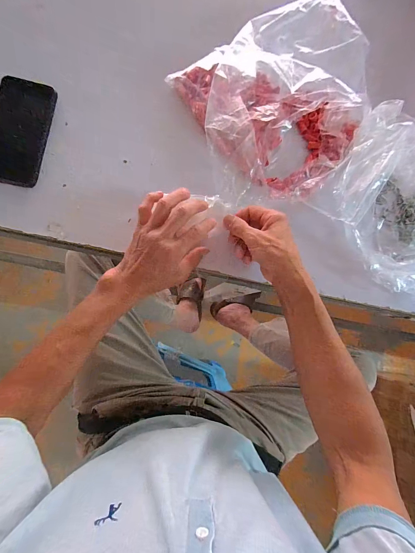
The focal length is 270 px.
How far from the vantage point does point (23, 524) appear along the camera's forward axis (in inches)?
7.82

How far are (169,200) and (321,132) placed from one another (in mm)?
300

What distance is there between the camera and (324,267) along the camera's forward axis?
0.464 metres

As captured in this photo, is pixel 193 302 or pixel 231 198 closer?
pixel 231 198

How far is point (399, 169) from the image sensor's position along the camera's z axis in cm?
48.6

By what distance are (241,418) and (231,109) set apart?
20.98 inches

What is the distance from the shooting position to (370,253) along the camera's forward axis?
0.442m

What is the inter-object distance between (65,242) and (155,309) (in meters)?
0.393

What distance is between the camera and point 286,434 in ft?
1.743

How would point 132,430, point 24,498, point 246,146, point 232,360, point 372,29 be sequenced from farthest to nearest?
point 232,360 → point 372,29 → point 246,146 → point 132,430 → point 24,498

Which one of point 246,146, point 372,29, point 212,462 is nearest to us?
point 212,462

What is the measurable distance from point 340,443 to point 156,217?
1.170ft

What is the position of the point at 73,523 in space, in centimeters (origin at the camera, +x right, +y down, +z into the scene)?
(-11.6, 21.4, 21.5)

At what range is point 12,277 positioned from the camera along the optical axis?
3.685ft

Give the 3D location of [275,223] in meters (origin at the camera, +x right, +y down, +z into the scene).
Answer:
(0.091, -0.070, 0.372)

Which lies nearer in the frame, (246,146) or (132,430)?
(132,430)

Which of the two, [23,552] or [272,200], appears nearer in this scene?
[23,552]

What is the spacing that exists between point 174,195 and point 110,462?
0.333 m

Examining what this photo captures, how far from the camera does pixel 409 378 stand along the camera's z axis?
103.9 centimetres

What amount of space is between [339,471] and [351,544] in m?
0.076

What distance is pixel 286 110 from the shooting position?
0.452m

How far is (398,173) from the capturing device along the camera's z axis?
1.605ft

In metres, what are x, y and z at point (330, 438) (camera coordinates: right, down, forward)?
(0.152, 0.201, 0.323)
